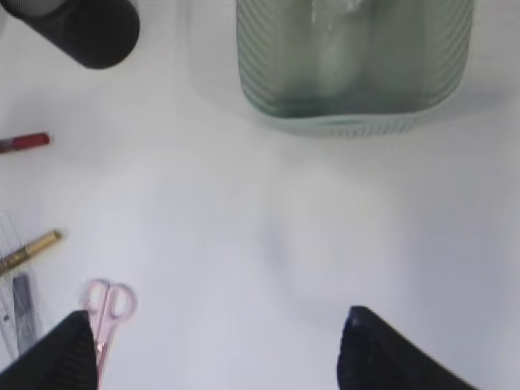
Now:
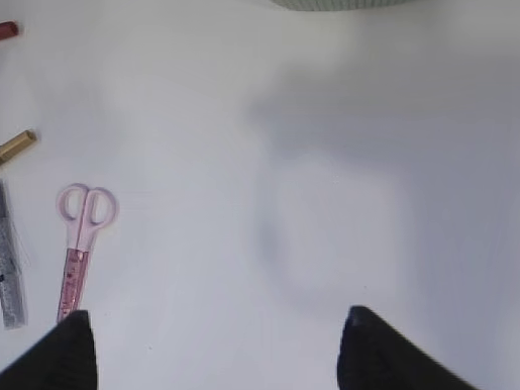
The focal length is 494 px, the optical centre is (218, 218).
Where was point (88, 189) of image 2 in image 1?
[109, 285]
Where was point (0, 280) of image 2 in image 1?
hidden
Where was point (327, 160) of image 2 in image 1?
[328, 265]
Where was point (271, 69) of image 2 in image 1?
[276, 182]
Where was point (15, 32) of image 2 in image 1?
[46, 141]
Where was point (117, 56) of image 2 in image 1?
[138, 165]
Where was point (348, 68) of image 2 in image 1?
[344, 185]
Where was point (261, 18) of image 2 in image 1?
[266, 138]
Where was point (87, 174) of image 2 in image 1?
[108, 270]
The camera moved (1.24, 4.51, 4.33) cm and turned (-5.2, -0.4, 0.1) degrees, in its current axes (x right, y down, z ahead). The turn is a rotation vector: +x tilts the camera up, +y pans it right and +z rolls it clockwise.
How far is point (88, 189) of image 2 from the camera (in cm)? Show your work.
Match in image 1: (109, 285)
Lens distortion: small
Without the rotation = (109, 285) rotated by (5.2, 0.4, -0.1) degrees = (114, 240)
Disparity in y = 240 - 189 = 51 px
Pixels from centre = 240 - 218 = 22 px
Depth = (focal length * move down - pixels from centre * move ahead) / disparity = (494 * 4.51 - 22 * 4.33) / 51 = (2227.94 - 95.26) / 51 = 2132.68 / 51 = 41.8 cm
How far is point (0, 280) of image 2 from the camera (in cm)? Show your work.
Match in image 1: hidden, so can't triangulate
Depth by eye: about 43.4 cm
